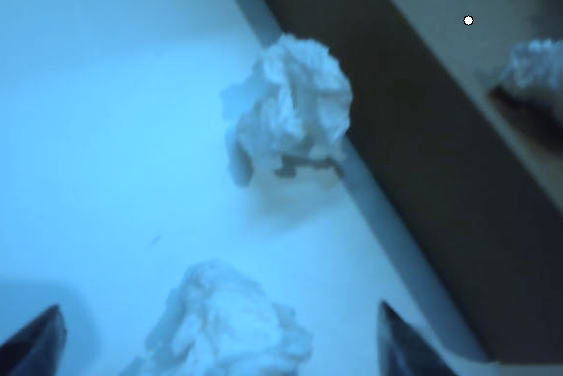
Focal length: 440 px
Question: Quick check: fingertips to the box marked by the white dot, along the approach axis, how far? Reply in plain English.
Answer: 6.4 inches in the pointing direction.

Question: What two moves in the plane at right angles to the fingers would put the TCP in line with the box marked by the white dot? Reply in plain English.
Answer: The offset is 4.4 inches right and 1.0 inches up.

